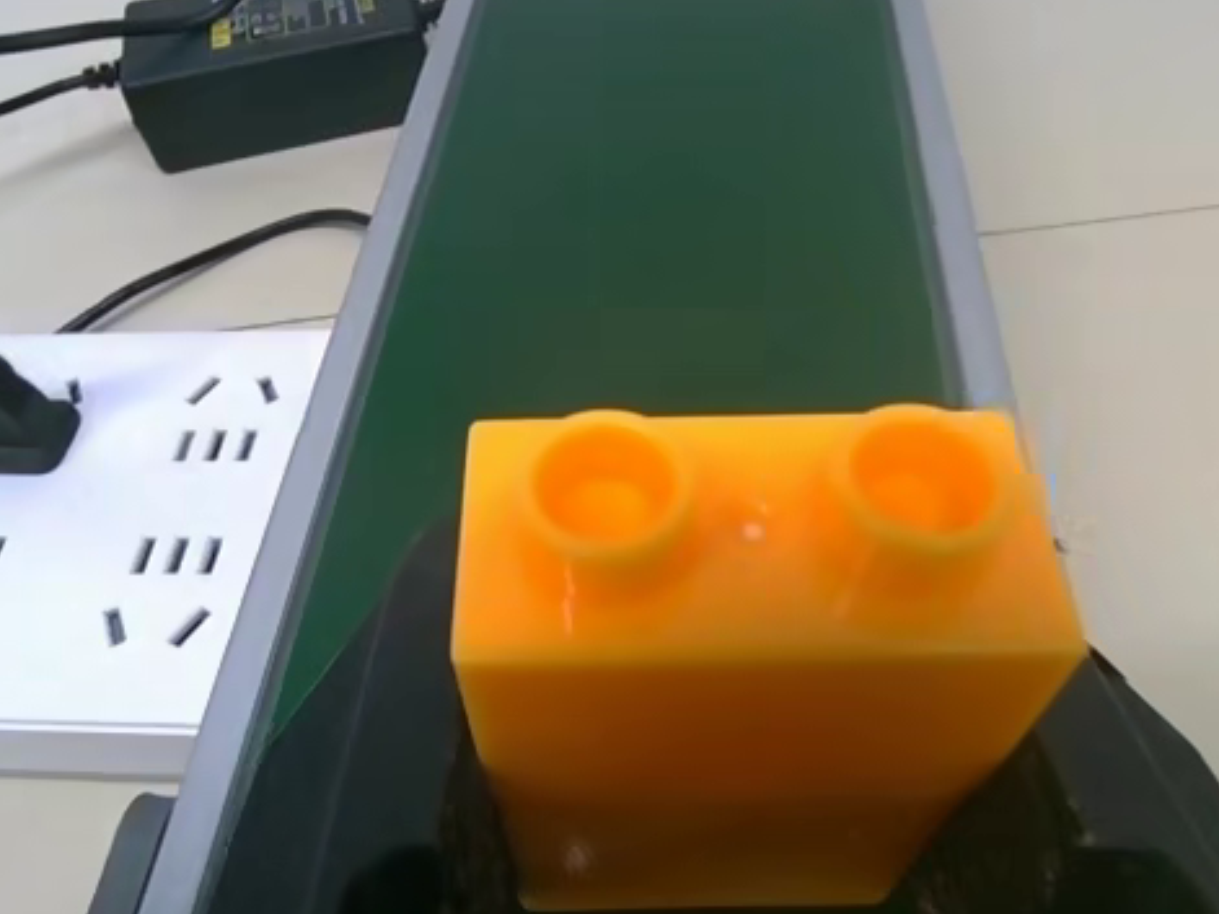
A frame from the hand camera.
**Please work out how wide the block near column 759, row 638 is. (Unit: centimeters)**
about 3.7 cm

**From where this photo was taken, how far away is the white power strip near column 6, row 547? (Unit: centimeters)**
about 19.7 cm

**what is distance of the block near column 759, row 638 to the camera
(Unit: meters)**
about 0.059 m

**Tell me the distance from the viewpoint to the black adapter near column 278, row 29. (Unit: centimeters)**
about 30.3 cm

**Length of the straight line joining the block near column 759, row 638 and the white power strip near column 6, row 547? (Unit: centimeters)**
about 18.6 cm

